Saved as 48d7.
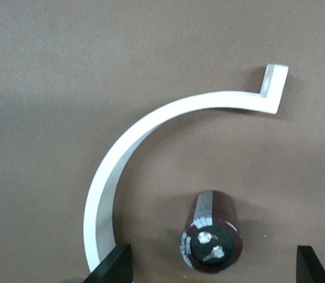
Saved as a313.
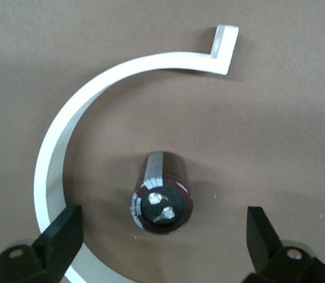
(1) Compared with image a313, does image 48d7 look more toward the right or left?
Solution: left
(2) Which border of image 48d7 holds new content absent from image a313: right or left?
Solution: left
